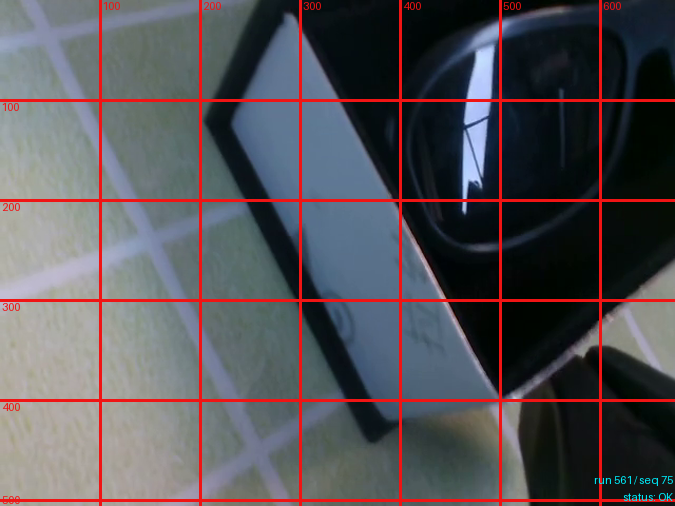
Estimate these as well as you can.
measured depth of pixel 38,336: 10.8 centimetres
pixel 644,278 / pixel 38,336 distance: 10.4 centimetres
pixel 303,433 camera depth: 12.1 centimetres
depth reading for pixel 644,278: 11.1 centimetres
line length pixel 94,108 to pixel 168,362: 5.2 centimetres
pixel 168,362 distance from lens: 11.5 centimetres
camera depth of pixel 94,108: 12.6 centimetres
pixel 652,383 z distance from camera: 9.7 centimetres
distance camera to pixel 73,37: 12.9 centimetres
